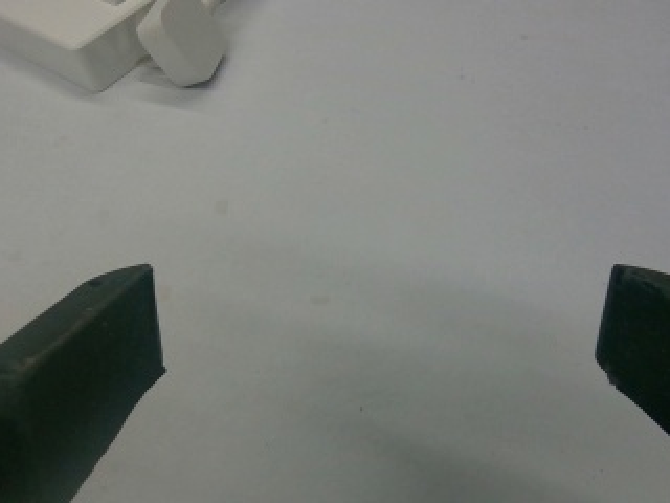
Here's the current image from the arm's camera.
From where the picture was taken, the plug at pixel (183,38) is about 21cm away.
Weighing the point at (302,202) against the point at (235,390) for camera distance, the nearer is the point at (235,390).
From where the picture was taken, the point at (317,63) is about 23cm away.
Taking the point at (101,376) as the reference, the point at (426,453) is farther away by 6cm.
From the plug at pixel (183,38) to the point at (336,118) it is 8cm.
The point at (336,118) sits 21cm from the camera.
Seen from the camera, the point at (325,208) lies at a depth of 18cm.
